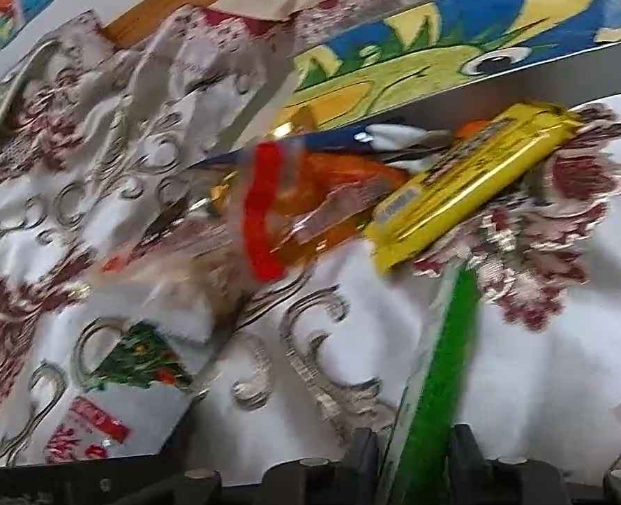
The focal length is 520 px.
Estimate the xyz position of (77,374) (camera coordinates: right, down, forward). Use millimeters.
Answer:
(-152, 72, 304)

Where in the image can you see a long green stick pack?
[442, 350]

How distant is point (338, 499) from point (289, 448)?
0.106 m

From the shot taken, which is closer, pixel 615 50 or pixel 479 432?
pixel 479 432

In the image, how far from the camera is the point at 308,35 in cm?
59.5

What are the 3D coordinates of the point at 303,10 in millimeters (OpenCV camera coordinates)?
(-20, -301, 604)

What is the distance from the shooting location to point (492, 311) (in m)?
0.193

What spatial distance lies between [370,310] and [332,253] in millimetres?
51

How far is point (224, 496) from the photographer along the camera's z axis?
0.280 feet

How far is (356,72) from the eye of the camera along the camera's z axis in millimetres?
508

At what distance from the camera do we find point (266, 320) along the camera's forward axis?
0.233 meters

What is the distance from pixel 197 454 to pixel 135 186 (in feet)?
1.016

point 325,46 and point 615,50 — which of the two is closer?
point 615,50

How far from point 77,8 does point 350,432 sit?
90.4cm

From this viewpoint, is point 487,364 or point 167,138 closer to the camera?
point 487,364

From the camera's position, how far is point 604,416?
137 mm

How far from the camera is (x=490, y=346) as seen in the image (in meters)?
0.184

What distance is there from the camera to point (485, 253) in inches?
8.14
